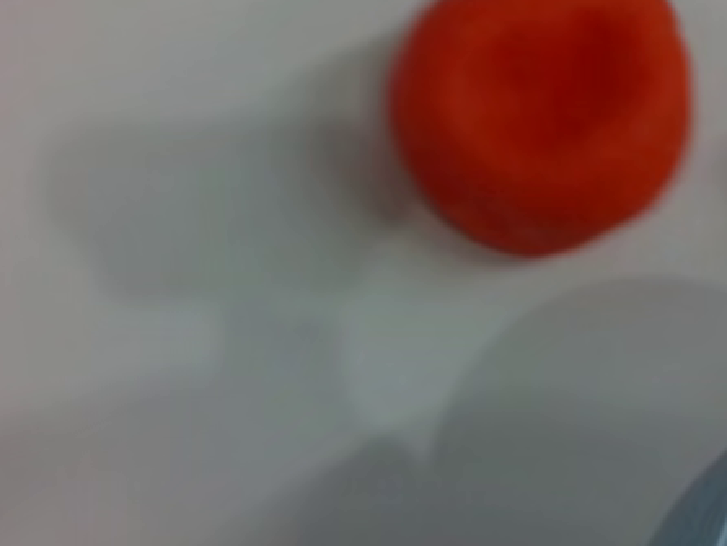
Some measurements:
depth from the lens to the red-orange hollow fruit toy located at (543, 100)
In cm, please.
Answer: 25 cm, roughly.
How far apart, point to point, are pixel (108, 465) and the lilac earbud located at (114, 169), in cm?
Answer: I can't find the lilac earbud in this picture.
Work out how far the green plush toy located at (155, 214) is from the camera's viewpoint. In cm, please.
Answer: I don't see any green plush toy in this image.
